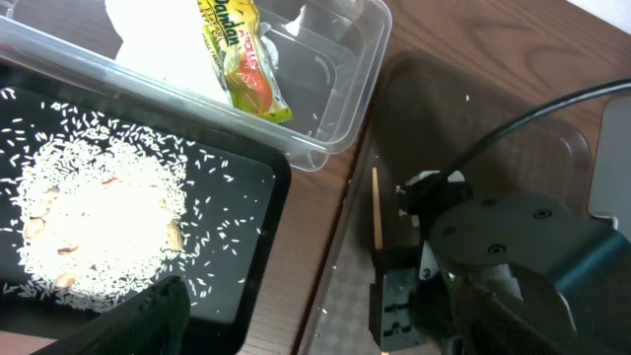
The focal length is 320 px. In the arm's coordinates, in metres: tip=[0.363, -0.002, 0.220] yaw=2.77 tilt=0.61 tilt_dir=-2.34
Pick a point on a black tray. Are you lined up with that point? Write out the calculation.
Black tray: pixel (34, 317)
Spot straight below the gripper: (256, 234)
Offset right in the picture ≈ -0.179 m
Offset up in the picture ≈ -0.067 m
Picture right, in the arm's axes = (cos(yaw), sin(yaw)) = (cos(2.77), sin(2.77)) = (-0.932, 0.363)
Picture up, in the arm's axes = (-sin(yaw), cos(yaw)) = (-0.363, -0.932)
Move = offset right · picture right + offset up · picture up = -0.179 · (-0.932, 0.363) + (-0.067) · (-0.363, -0.932) = (0.191, -0.003) m
Target = tip + move = (0.363, -0.002) + (0.191, -0.003) = (0.554, -0.005) m
Length of the move = √(0.191² + (-0.003)²) = 0.191 m
Lined up (within 0.02 m)? 0.191 ≥ 0.02, so no
